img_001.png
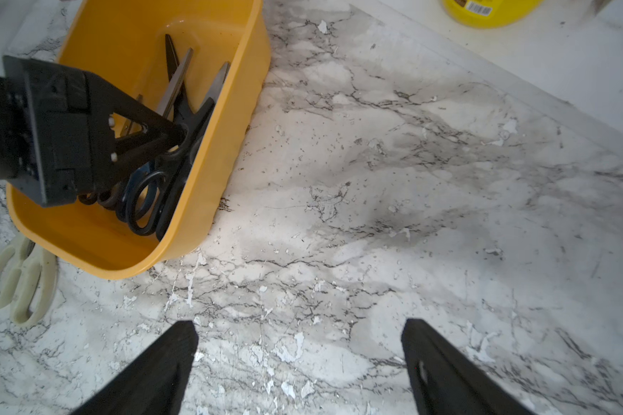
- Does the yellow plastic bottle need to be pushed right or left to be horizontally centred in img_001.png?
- left
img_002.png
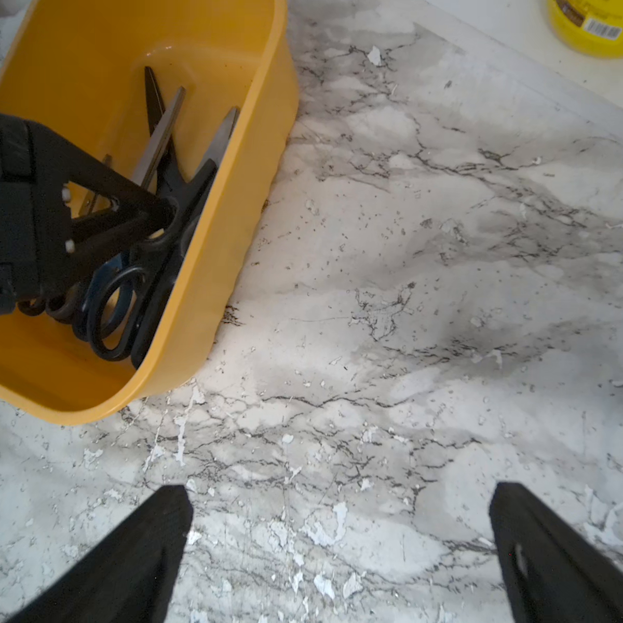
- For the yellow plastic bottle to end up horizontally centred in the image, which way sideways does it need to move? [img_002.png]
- left
